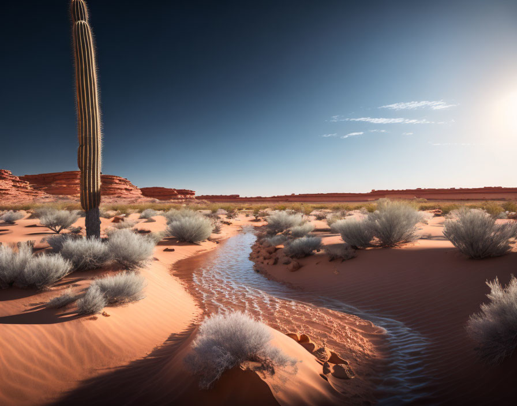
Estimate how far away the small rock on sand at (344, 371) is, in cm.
300.8
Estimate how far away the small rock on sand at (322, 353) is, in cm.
340.0
